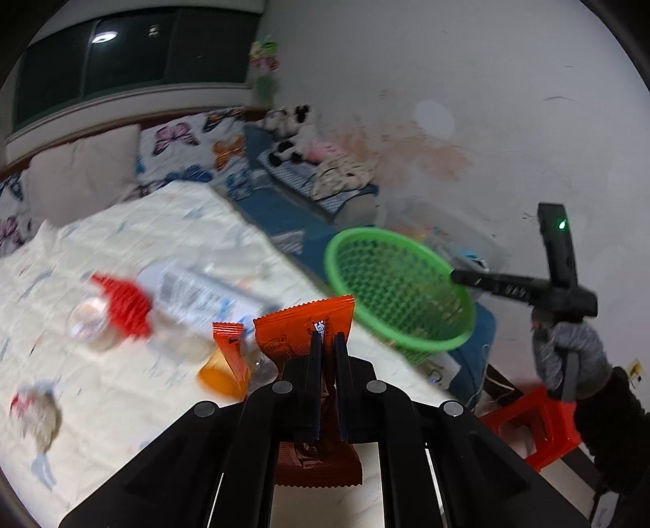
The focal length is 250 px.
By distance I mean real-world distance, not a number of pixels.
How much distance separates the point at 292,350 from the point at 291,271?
0.222m

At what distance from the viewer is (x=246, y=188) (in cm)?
119.6

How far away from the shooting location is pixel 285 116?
46.62 inches

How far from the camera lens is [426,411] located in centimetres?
6.9

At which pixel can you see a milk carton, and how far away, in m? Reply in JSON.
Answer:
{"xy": [202, 293], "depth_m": 0.191}

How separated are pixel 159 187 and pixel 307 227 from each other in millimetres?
690

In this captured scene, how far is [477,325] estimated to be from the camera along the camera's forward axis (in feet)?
2.596

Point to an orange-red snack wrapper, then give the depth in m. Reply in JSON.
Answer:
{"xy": [300, 320], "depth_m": 0.124}

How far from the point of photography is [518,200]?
0.670 meters

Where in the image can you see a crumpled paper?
(36, 414)

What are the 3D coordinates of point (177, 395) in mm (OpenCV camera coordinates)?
(-130, 105, 176)

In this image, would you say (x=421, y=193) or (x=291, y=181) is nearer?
(x=421, y=193)

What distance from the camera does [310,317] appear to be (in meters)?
0.123

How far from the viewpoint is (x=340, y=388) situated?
8.0 cm

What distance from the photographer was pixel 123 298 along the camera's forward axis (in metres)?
0.184

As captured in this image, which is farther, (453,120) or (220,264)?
(453,120)

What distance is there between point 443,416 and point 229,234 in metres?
0.381

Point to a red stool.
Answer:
[528, 418]

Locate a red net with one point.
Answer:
[125,305]

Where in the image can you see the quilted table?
(121, 406)

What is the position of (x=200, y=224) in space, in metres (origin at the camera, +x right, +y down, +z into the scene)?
(-0.210, -0.088, 0.383)

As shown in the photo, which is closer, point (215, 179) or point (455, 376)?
point (455, 376)

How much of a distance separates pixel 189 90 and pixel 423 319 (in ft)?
6.633
